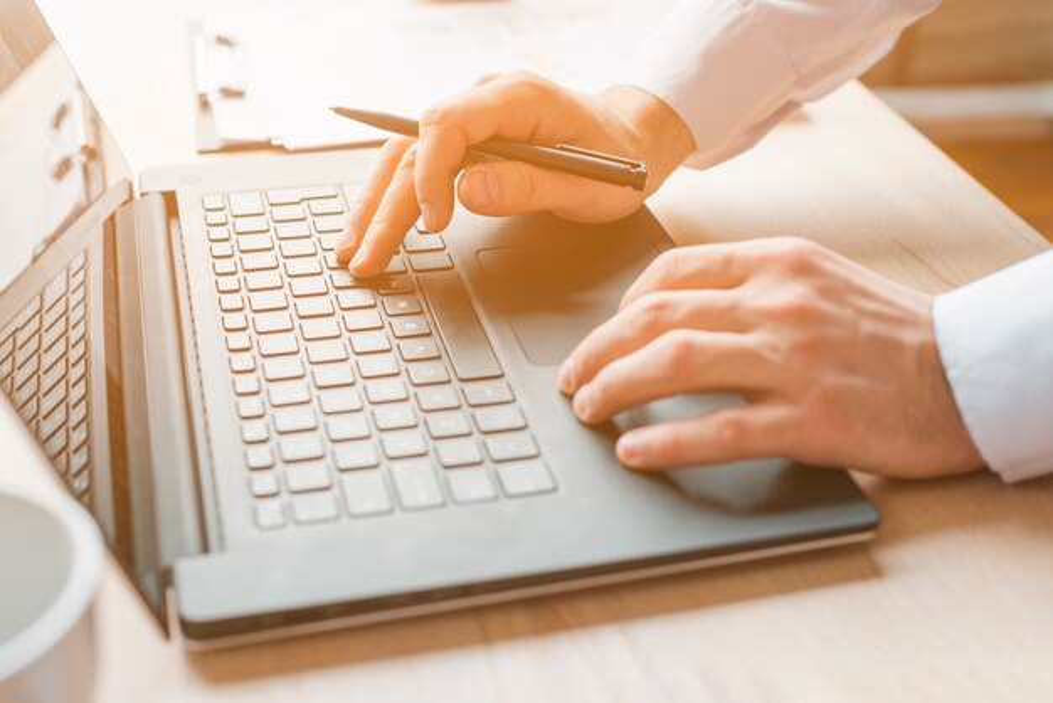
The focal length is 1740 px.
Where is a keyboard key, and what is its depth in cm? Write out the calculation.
Pixel: (460, 327)
Edges: (434, 274), (483, 377)
Apparent span = sqrt((483 - 434)^2 + (377 - 274)^2) = 114 px
Actual span ≈ 5.3 cm
Distance from the camera = focal length * actual span / apparent span = 1740 * 5.3 / 114 = 80.9 cm
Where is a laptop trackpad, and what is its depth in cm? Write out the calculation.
Pixel: (562, 290)
Edges: (505, 313), (656, 249)
Apparent span = sqrt((656 - 505)^2 + (313 - 249)^2) = 164 px
Actual span ≈ 8.0 cm
Distance from the camera = focal length * actual span / apparent span = 1740 * 8.0 / 164 = 84.9 cm
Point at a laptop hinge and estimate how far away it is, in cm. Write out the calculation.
Pixel: (155, 392)
Edges: (142, 197), (165, 621)
Apparent span = sqrt((165 - 142)^2 + (621 - 197)^2) = 425 px
Actual span ≈ 18.5 cm
Distance from the camera = focal length * actual span / apparent span = 1740 * 18.5 / 425 = 75.7 cm
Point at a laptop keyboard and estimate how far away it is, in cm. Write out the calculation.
Pixel: (357, 369)
Edges: (206, 197), (471, 503)
Apparent span = sqrt((471 - 206)^2 + (503 - 197)^2) = 405 px
Actual span ≈ 17.8 cm
Distance from the camera = focal length * actual span / apparent span = 1740 * 17.8 / 405 = 76.5 cm
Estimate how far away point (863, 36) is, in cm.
103.2
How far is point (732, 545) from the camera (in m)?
0.685
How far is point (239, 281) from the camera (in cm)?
83.8
